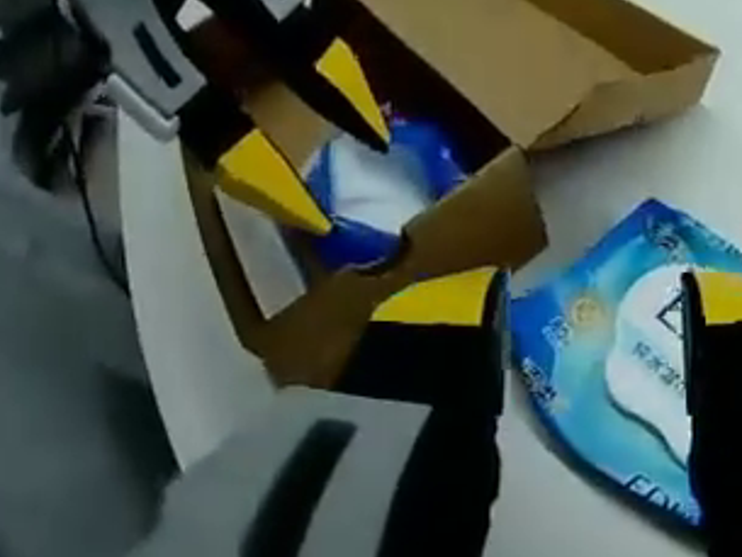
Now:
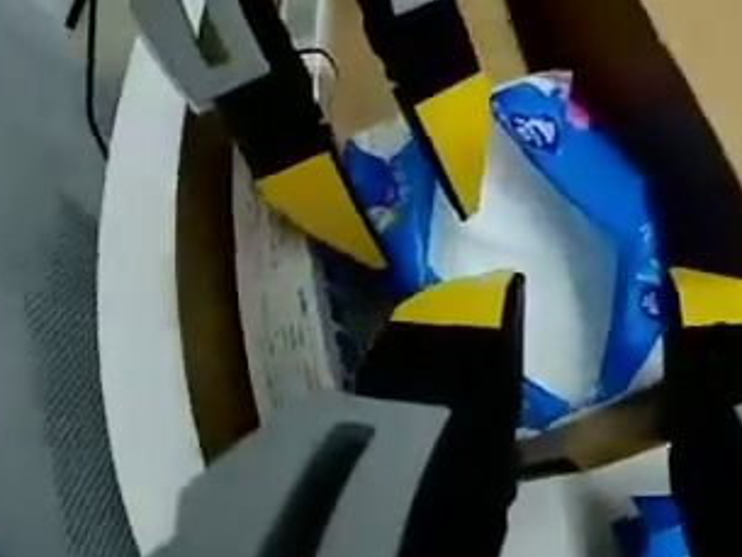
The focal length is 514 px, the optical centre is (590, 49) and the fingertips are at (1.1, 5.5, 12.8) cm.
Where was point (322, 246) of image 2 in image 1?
[282, 219]
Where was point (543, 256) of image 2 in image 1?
[405, 194]
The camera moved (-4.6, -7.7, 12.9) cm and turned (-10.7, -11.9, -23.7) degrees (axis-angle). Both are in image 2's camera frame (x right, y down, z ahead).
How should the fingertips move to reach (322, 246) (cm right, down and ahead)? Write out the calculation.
Match in image 1: (282, 219)
Lens distortion: too large to triangulate
Depth by eye ~ 13.7 cm
Right of the camera ~ -8.4 cm
Down from the camera ~ 6.2 cm
Offset = (right, down, depth) - fingertips = (-8.4, 6.2, 13.7) - (1.1, 5.5, 12.8) = (-9.5, 0.7, 0.9) cm
Is that point where the fingertips would close? no
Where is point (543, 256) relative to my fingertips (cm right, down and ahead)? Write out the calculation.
Match in image 1: (405, 194)
Lens distortion: large, but it mostly cancels out here
Without the rotation = (405, 194) rotated by (10.7, 11.9, 23.7) degrees = (499, 33)
Disparity in y = 33 - 256 = -223 px
Pixels from centre = 33 - 49 = -16 px
Depth = (focal length * move down - pixels from centre * move ahead) / disparity = (514 * (-7.7) - (-16) * 12.9) / (-223) = (-3957.8 - (-206.4)) / (-223) = -3751.4 / (-223) = 16.8 cm
Right of the camera ~ -1.6 cm
Down from the camera ~ 7.2 cm
Offset = (right, down, depth) - fingertips = (-1.6, 7.2, 16.8) - (1.1, 5.5, 12.8) = (-2.7, 1.7, 4.0) cm
Is that point where the fingertips would close? no
